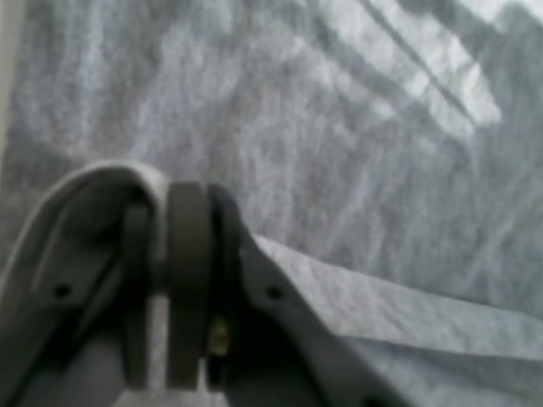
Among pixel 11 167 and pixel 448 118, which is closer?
pixel 11 167

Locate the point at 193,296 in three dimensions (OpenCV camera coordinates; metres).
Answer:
(-0.015, 0.018, 0.091)

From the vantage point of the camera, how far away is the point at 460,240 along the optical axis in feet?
0.683

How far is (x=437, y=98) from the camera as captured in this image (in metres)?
0.206

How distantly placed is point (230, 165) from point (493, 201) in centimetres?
12.2

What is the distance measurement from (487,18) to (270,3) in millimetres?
107

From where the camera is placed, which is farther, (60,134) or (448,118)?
(448,118)

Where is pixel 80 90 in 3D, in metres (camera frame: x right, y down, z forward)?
(-0.053, -0.031, 0.128)

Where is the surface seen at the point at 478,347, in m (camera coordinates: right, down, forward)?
(0.083, 0.060, 0.214)

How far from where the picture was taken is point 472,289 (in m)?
0.213

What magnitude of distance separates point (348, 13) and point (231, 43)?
0.168ft

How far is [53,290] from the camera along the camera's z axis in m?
0.079

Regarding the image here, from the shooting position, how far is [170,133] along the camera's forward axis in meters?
0.146

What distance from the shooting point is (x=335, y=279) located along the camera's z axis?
0.569ft

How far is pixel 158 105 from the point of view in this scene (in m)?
0.144

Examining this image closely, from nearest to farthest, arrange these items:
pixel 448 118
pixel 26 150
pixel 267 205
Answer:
1. pixel 26 150
2. pixel 267 205
3. pixel 448 118

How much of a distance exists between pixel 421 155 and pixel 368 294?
0.188 feet

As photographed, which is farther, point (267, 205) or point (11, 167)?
point (267, 205)

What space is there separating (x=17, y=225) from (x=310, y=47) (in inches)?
4.55

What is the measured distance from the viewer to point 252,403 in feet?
0.287

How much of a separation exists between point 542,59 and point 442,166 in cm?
8.0

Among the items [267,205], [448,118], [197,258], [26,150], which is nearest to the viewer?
[197,258]

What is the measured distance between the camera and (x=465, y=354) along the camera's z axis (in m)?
0.209
